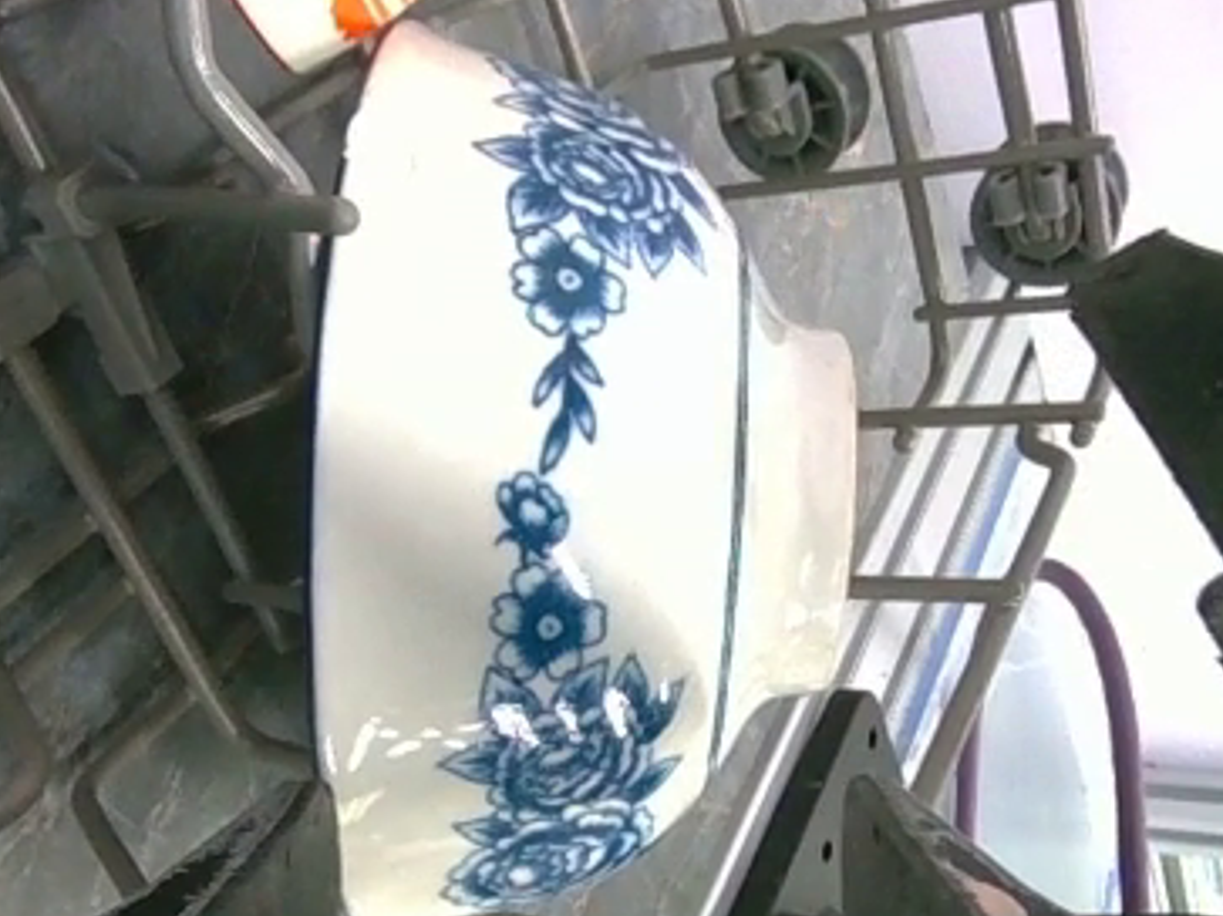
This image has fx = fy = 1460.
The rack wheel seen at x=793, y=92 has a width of 3 centimeters.
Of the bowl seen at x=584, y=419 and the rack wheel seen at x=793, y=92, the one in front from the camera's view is the bowl.
